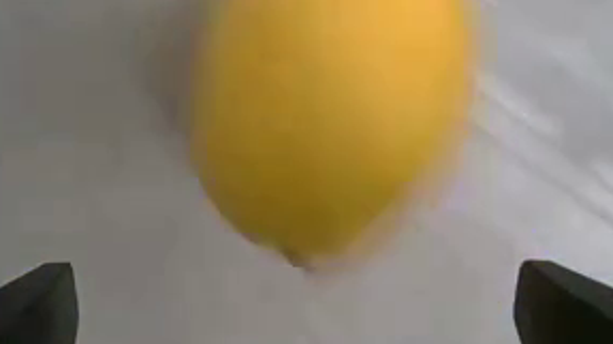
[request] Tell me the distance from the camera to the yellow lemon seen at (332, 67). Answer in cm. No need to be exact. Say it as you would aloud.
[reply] eleven centimetres
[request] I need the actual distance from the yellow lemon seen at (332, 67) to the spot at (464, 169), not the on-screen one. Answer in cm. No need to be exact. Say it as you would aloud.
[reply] eight centimetres
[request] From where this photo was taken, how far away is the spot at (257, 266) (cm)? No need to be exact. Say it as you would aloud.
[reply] eighteen centimetres
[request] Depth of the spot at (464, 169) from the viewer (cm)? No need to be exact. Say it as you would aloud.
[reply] nineteen centimetres
